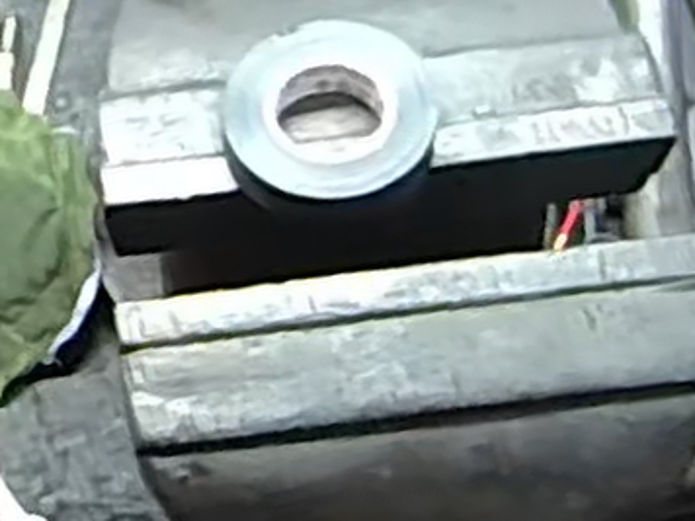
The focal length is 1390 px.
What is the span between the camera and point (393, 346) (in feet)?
1.496

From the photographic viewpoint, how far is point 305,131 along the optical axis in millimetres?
489

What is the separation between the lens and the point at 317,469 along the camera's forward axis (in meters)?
0.451

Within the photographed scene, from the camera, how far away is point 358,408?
450 mm

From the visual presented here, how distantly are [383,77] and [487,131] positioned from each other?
0.138 ft

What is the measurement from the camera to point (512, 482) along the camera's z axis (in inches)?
18.15

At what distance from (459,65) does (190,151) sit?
99 millimetres

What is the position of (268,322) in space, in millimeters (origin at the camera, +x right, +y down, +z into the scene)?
(-26, 20, 455)

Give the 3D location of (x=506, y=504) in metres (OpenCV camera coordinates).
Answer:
(0.051, 0.080, 0.463)

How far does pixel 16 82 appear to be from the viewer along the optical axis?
773mm

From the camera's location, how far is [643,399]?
458mm

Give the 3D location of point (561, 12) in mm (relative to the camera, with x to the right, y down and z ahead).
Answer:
(76, -89, 515)

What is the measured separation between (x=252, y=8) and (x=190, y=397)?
156 mm

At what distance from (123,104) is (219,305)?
87 millimetres

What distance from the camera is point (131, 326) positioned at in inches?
17.74

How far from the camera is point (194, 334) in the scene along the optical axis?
0.451 m
